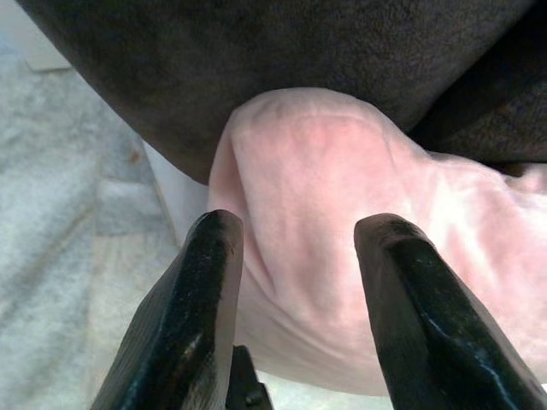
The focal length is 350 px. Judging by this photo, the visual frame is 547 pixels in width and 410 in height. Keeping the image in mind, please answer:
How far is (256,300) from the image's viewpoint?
0.606 feet

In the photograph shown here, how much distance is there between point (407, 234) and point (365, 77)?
5.25 inches

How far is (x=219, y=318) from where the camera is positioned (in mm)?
60

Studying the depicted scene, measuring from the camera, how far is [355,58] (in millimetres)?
172

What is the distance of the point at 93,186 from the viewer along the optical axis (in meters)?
0.476

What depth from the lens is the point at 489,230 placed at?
0.586ft

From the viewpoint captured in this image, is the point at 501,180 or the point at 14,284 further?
the point at 14,284

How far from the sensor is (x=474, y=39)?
0.576ft

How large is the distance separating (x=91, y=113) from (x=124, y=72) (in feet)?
1.291

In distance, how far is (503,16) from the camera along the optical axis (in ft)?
0.536

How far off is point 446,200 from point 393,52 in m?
0.081

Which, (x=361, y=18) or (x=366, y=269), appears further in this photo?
(x=361, y=18)

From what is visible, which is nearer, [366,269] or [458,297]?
[458,297]

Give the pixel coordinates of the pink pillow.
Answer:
(342, 255)

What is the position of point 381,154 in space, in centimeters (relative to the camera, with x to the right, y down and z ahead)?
(5.0, -2.2, 16.3)

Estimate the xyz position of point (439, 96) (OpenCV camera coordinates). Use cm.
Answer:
(11.0, -7.1, 23.0)

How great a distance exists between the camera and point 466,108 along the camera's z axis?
8.49 inches

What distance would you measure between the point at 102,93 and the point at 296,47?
0.118 meters
